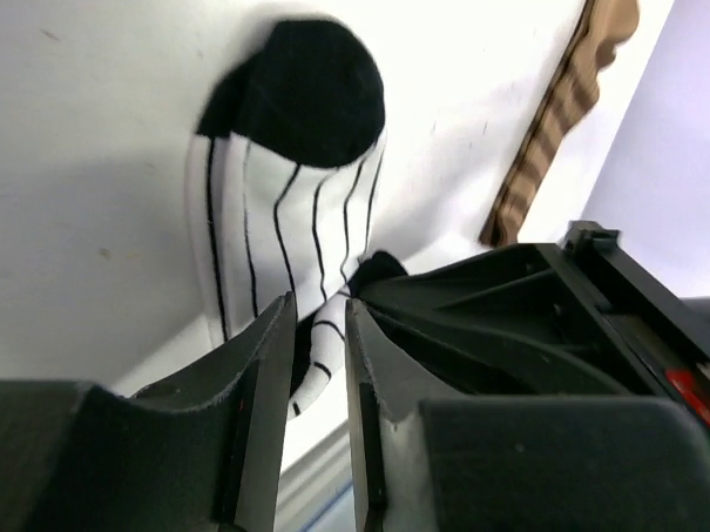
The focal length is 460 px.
* **left or right from the jaws to the brown-and-tan striped sock:** right
* **forward distance from the fingertips along the gripper's axis to the brown-and-tan striped sock:** 10.2 inches
